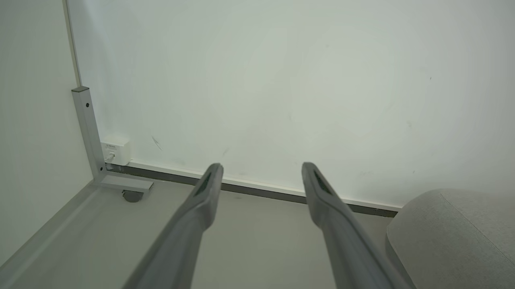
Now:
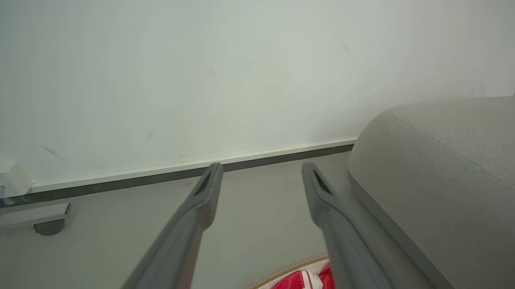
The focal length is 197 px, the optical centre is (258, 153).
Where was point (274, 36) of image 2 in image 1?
[348, 102]
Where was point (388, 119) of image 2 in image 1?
[437, 198]
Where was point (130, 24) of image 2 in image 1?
[245, 73]
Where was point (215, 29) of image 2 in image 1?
[303, 88]
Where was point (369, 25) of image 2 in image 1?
[437, 110]
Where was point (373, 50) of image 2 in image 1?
[437, 132]
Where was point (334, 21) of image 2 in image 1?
[404, 101]
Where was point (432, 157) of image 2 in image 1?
[471, 245]
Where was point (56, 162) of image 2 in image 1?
[154, 150]
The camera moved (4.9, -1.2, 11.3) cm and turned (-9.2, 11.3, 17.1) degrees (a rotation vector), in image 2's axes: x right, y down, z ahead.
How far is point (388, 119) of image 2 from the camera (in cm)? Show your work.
Same point in image 1: (437, 198)
Lens distortion: too large to triangulate
Estimated depth ≈ 51.4 cm
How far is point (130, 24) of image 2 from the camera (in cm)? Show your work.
Same point in image 1: (245, 73)
Lens distortion: too large to triangulate
Estimated depth ≈ 42.2 cm
